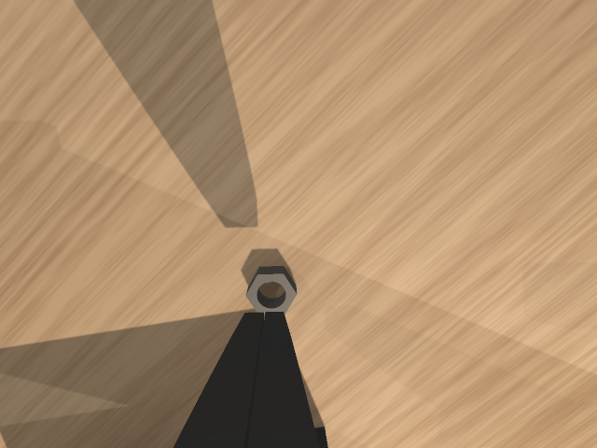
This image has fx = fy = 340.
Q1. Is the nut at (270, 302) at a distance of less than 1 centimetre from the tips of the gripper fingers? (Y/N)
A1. N

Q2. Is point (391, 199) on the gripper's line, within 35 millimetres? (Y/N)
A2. N

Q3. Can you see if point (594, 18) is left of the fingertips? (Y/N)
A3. N

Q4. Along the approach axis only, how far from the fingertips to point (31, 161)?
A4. Roughly 0.039 metres

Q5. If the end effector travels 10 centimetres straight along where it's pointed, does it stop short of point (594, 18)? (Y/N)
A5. N

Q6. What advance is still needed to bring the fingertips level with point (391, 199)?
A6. Roughly 0.039 metres

